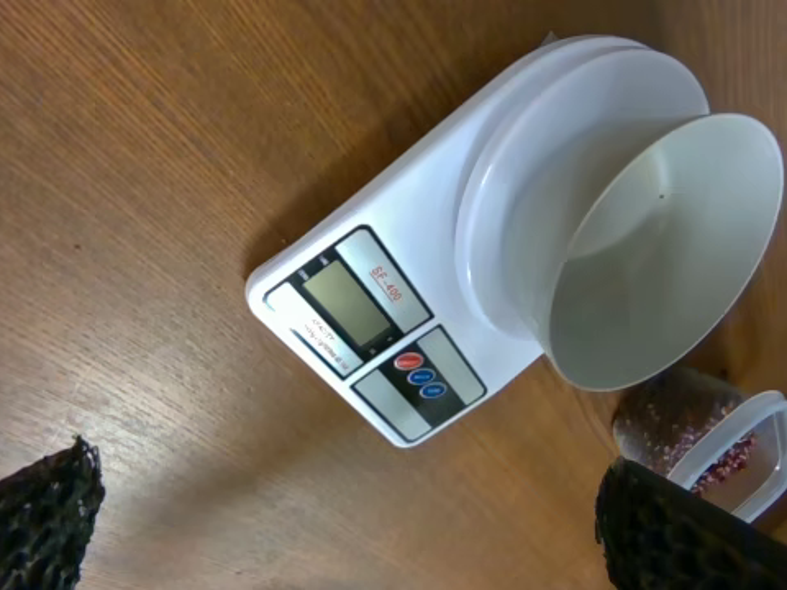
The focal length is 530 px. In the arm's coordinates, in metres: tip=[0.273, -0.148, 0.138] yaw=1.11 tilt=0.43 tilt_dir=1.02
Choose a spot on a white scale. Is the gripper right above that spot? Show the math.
White scale: at (381, 297)
Where the gripper would land: (201, 216)
Error right in the image ~ 0.072 m
Error up in the image ~ -0.042 m
Image right, in the arm's axes = (cos(yaw), sin(yaw)) = (cos(1.11), sin(1.11)) = (0.445, 0.896)
Image up, in the arm's axes = (-sin(yaw), cos(yaw)) = (-0.896, 0.445)
Move = error right * image right + error up * image up = 0.072 * (0.445, 0.896) + (-0.042) * (-0.896, 0.445) = (0.070, 0.046) m
Target = tip + move = (0.273, -0.148) + (0.070, 0.046) = (0.343, -0.102) m
Distance to move = sqrt(0.070**2 + 0.046**2) = 0.084 m
Lined up (within 0.02 m)? 0.084 >= 0.02, so no
